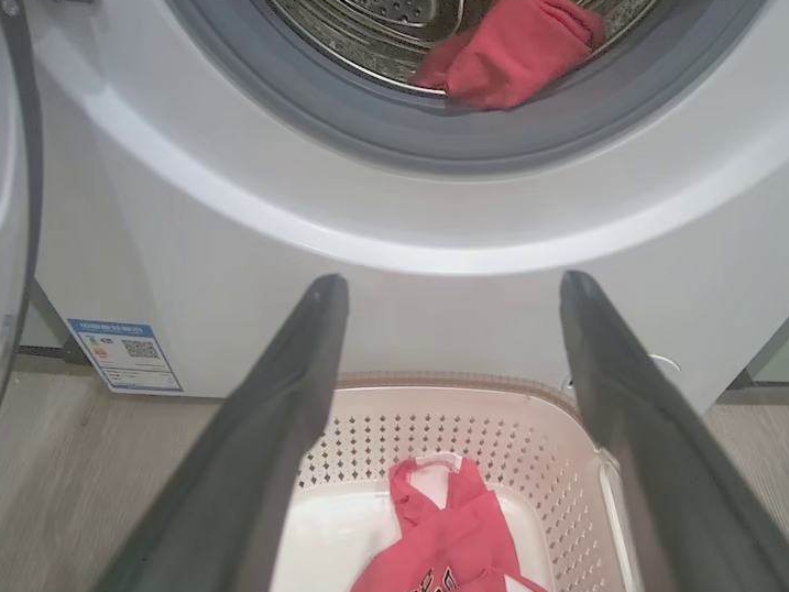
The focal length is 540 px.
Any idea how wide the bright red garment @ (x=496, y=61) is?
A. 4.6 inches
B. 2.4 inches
B
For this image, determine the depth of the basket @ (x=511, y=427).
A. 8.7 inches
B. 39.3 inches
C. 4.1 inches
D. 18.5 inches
D
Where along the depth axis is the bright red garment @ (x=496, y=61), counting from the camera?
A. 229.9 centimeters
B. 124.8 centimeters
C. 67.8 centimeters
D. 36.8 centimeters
D
